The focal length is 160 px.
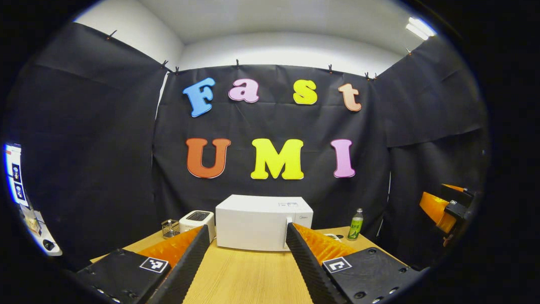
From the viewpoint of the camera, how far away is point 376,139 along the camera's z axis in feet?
3.378

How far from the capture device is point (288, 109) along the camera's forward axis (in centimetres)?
108.6

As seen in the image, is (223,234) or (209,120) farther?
(209,120)

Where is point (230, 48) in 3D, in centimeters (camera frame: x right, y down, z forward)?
(-44.1, -147.8, 157.6)

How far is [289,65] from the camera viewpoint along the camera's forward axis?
117.8cm

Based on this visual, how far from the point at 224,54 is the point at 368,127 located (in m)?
1.768

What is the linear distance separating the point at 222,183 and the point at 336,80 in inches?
49.50

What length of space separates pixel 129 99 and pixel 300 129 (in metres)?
1.185

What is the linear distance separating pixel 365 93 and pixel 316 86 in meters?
0.439

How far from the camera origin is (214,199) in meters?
0.961

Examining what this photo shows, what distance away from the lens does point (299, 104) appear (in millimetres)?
1095

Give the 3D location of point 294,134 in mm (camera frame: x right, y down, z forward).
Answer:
(168, -134, 1066)

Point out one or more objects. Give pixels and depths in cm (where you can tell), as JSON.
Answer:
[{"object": "small wire caddy", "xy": [170, 228]}, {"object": "white microwave", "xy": [257, 222], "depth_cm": 58.2}, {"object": "wooden table", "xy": [243, 285]}, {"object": "white toaster", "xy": [197, 220], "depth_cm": 59.3}]

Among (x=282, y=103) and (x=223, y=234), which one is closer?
(x=223, y=234)

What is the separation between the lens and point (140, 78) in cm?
74.7

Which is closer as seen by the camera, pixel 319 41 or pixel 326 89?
pixel 326 89

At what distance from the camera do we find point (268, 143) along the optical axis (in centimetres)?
104.9

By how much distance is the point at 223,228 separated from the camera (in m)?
0.582
